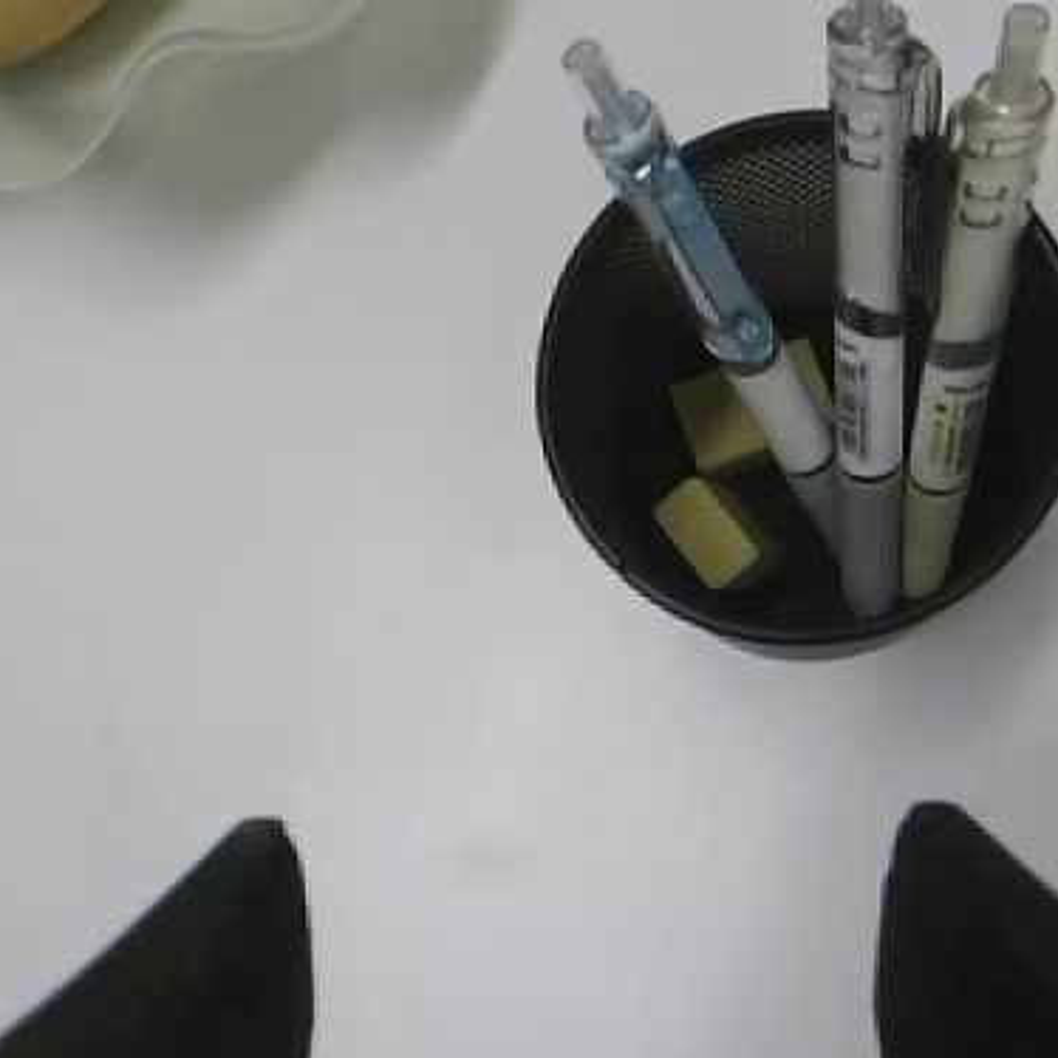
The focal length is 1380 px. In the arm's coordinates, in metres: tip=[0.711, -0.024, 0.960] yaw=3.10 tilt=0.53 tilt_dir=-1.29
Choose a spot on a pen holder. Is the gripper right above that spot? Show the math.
Pen holder: pixel (620, 340)
Where the gripper would land: (732, 802)
Offset right in the picture ≈ -0.016 m
Offset up in the picture ≈ 0.084 m
Picture right, in the arm's axes = (cos(yaw), sin(yaw)) = (cos(3.10), sin(3.10)) = (-0.999, 0.042)
Picture up, in the arm's axes = (-sin(yaw), cos(yaw)) = (-0.042, -0.999)
Move = offset right × picture right + offset up × picture up = -0.016 × (-0.999, 0.042) + 0.084 × (-0.042, -0.999) = (0.012, -0.085) m
New position = tip + move = (0.711, -0.024) + (0.012, -0.085) = (0.723, -0.109) m
Length of the move = √(0.012² + (-0.085)²) = 0.086 m
Lined up (within 0.02 m)? 0.086 ≥ 0.02, so no
